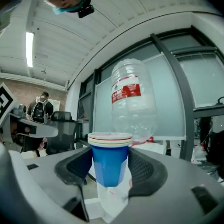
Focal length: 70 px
Give me the range from the camera to the blue paper cup at (x=109, y=162). Give it in centimetres. Roughly is fine. Digits only.
=> 8
Find the distance between the point at (x=82, y=55) and the camera. Give it in centimetres. Roughly is fine. Digits only.
=> 150
Find the distance between the point at (x=143, y=129) and the camera. Give it in centimetres. Roughly is fine. Digits only.
=> 24
distance camera the point at (x=59, y=106)
Give it in centimetres. Roughly is fine. Digits only.
=> 231
Measure how far the blue paper cup at (x=109, y=162) and the point at (x=74, y=87) are from each other. Give it in centimetres. Roughly is fine. Digits only.
=> 266
Tell me the distance between the point at (x=132, y=101) and the point at (x=135, y=74). Give it in centimetres. Roughly is fine. Digits only.
=> 13
In this picture, how far from the camera is the point at (x=135, y=74)? Give it in centimetres. Roughly is fine. Digits only.
=> 26
What depth would a depth sensor at the camera report for the point at (x=132, y=101)? Give it in centimetres. Roughly is fine. Digits only.
=> 25
